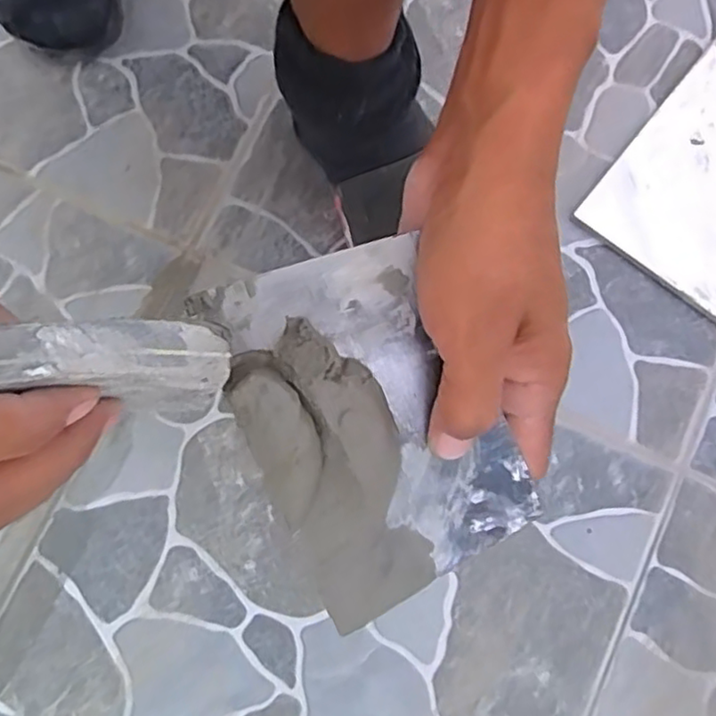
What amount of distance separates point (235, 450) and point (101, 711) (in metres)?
0.195

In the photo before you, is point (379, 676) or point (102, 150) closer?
point (379, 676)

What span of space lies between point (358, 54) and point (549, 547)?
344 millimetres

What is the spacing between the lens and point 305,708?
0.444 m

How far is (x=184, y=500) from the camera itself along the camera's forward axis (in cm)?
47.4

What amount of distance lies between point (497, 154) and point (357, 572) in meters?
0.164

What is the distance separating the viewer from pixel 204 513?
472mm

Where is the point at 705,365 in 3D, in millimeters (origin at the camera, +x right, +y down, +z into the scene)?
(256, 6, 481)

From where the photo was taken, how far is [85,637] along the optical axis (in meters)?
0.456

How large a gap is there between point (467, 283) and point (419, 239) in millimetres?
36

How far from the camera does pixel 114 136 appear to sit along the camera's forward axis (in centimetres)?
53.3

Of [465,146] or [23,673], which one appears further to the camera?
[23,673]

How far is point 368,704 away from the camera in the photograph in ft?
1.460

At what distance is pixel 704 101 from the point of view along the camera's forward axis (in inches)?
20.02

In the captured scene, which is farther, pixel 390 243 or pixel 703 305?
pixel 703 305

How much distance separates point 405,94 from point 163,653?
40.7cm

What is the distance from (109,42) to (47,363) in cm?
45.8

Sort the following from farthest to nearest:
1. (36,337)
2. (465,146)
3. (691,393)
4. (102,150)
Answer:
(102,150), (691,393), (465,146), (36,337)

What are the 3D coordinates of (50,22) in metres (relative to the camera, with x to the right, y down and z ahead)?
(-0.242, -0.264, 0.514)

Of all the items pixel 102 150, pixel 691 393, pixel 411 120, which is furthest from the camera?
pixel 102 150

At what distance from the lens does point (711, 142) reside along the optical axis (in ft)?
1.636

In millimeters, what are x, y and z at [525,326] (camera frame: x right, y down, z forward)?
(59, -11, 231)

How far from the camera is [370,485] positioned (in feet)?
0.795
